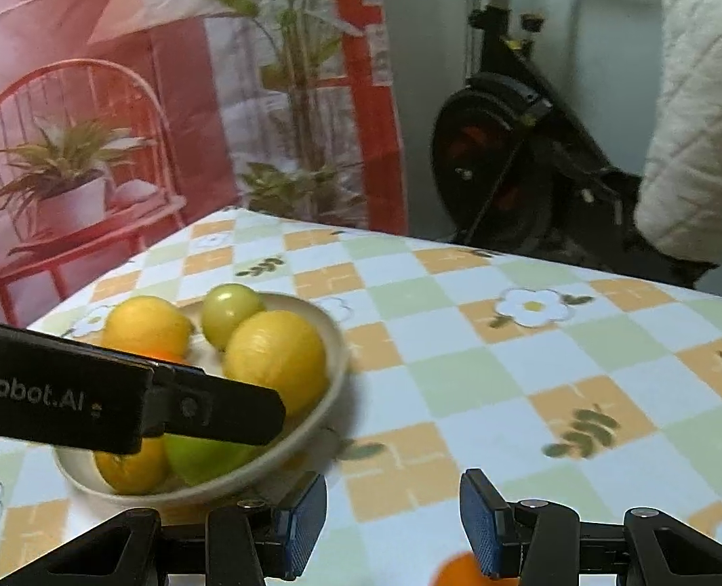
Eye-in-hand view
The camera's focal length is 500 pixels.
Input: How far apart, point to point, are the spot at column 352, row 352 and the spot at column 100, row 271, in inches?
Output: Somewhere around 31.1 in.
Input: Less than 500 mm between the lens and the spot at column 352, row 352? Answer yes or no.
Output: Yes
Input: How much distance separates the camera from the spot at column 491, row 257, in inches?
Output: Estimated at 16.9 in.
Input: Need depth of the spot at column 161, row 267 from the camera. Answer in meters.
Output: About 0.521 m.
